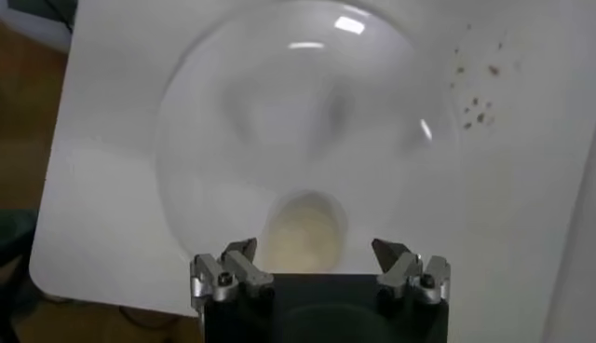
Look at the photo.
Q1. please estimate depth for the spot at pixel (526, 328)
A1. 15 inches

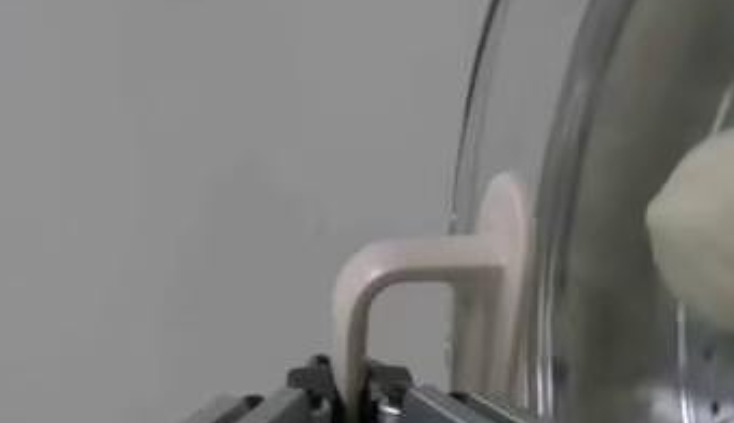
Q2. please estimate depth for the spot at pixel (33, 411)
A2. 21 inches

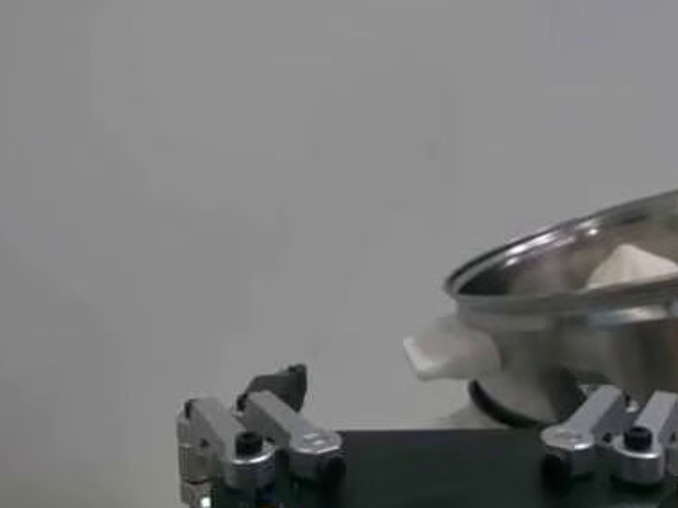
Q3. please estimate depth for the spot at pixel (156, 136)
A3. 26 inches

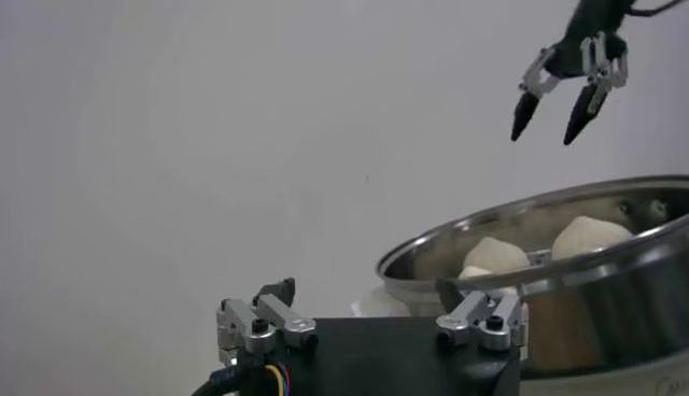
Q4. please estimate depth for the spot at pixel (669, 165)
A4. 28 inches

